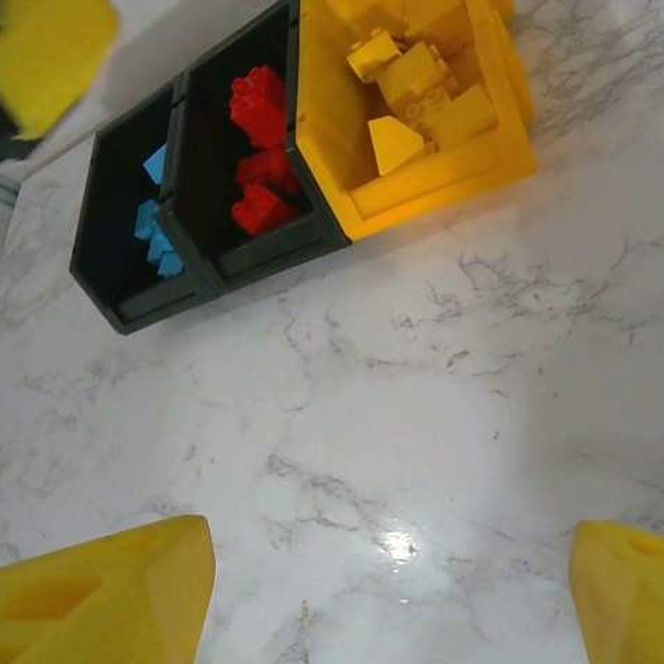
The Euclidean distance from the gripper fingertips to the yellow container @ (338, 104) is 0.312 m.
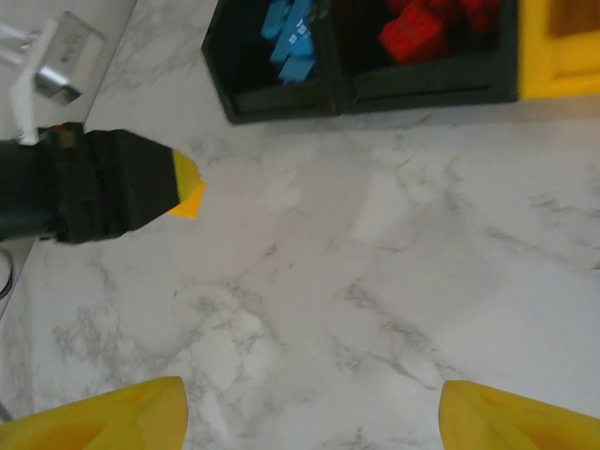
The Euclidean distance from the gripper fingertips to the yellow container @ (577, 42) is 0.213 m.
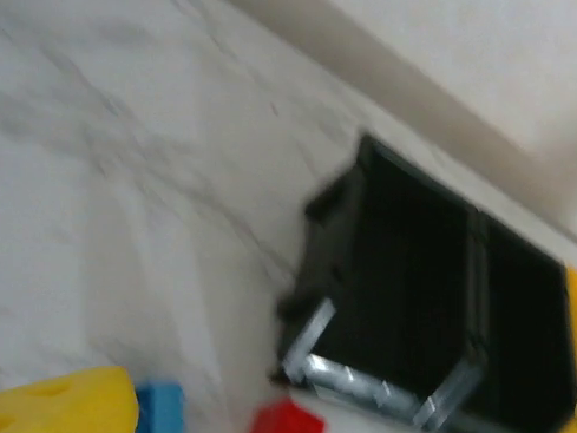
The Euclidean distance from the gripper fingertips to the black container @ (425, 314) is 0.280 m.
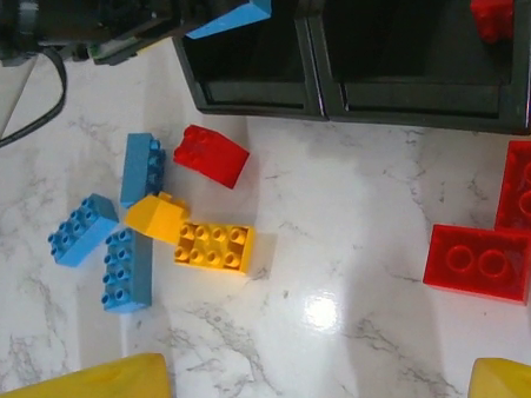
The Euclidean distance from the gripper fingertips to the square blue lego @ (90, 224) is 0.362 m.
